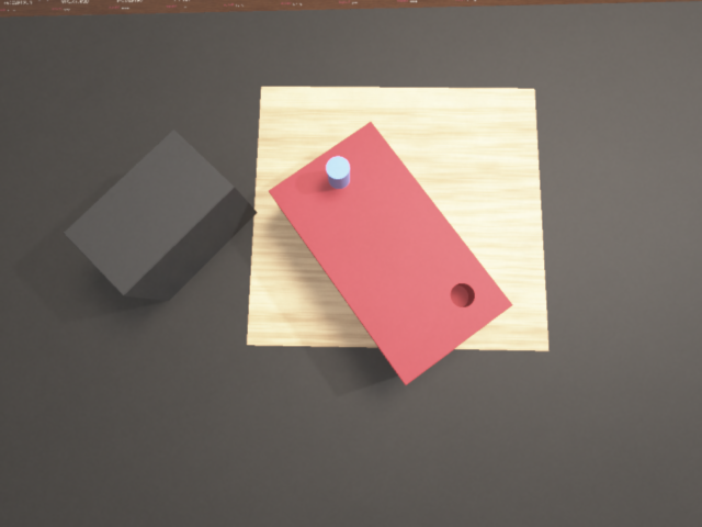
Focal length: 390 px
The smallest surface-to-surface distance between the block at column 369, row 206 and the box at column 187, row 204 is 20 mm.
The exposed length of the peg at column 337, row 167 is 22 mm.
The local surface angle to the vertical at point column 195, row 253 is 0 deg.
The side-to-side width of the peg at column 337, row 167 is 17 mm.
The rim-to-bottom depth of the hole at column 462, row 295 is 17 mm.
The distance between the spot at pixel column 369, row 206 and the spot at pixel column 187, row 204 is 133 mm.
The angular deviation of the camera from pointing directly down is 9 deg.
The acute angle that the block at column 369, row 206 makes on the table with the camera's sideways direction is 55 deg.
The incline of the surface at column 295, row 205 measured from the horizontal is 0 deg.
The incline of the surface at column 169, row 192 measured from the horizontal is 0 deg.
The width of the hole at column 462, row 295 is 18 mm.
